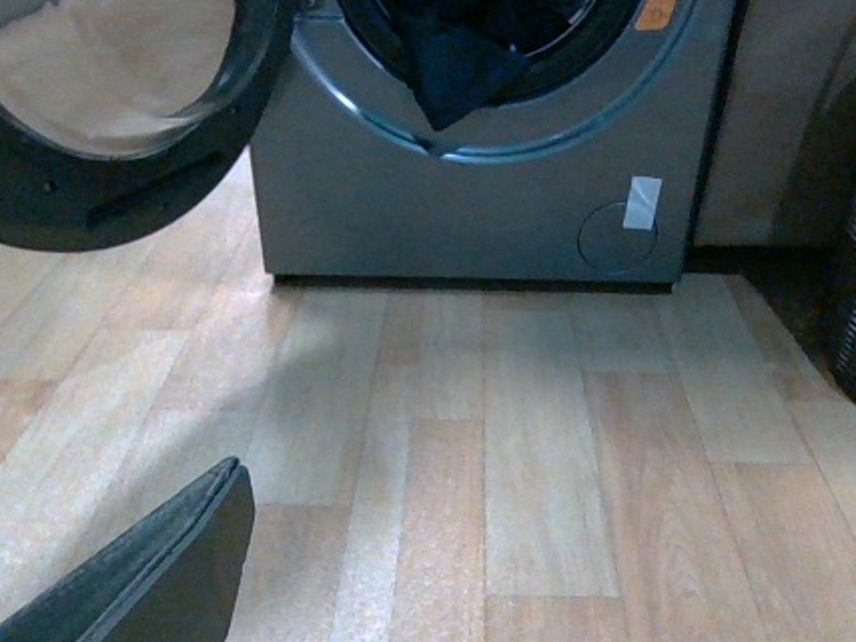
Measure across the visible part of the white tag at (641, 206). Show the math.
Actual size ≈ 7.5 cm
Endpoints: (637, 229), (647, 177)
Size in pixels = √((647 − 637)² + (229 − 177)²) = 53 px
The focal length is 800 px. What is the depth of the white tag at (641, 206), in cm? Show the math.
Distance = focal length × actual size / size in pixels = 800 × 7.5 / 53 = 113.2 cm
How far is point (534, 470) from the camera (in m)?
0.894
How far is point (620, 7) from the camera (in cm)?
97.2
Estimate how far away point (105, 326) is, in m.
1.060
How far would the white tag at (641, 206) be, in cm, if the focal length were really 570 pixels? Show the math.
Distance = focal length × actual size / size in pixels = 570 × 7.5 / 53 = 80.7 cm
